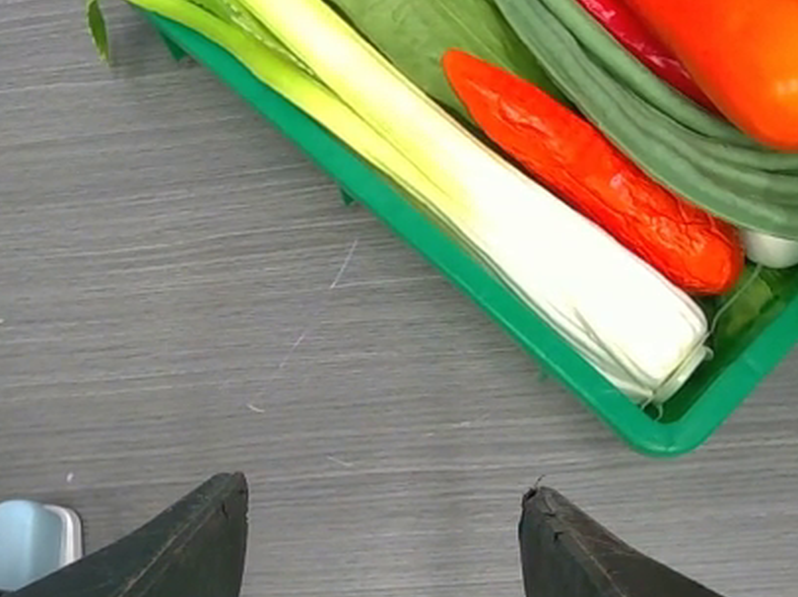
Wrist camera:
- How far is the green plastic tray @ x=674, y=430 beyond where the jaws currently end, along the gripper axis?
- 9.0 cm from the fingertips.
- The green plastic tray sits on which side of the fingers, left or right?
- Right, no doubt.
